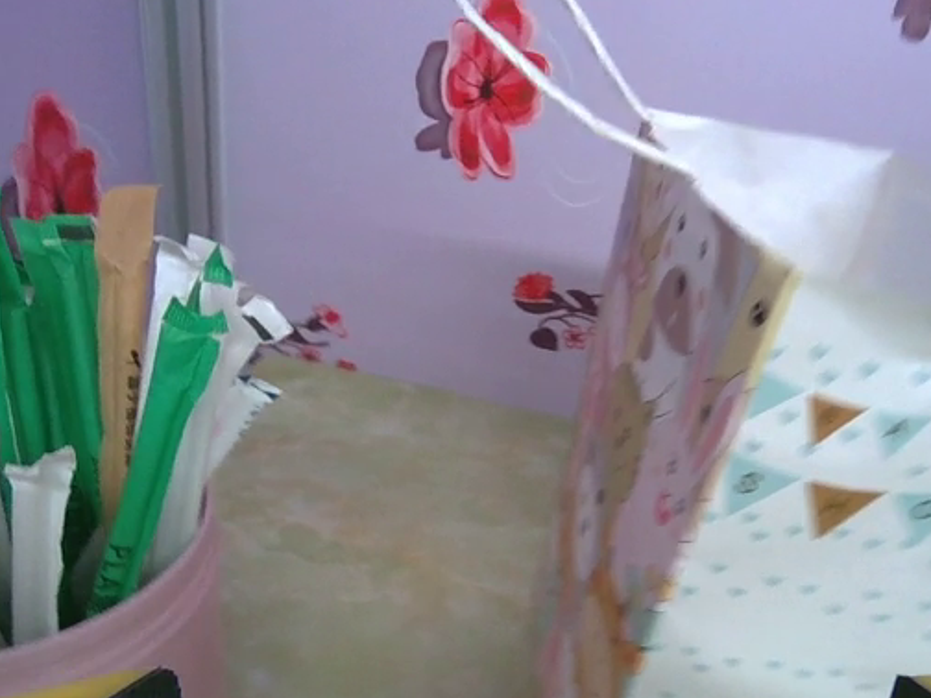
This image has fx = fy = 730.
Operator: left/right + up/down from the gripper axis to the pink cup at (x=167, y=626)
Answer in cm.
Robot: 9.9 cm left / 6.7 cm down
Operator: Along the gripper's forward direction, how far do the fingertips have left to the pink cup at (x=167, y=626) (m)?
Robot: 0.074 m
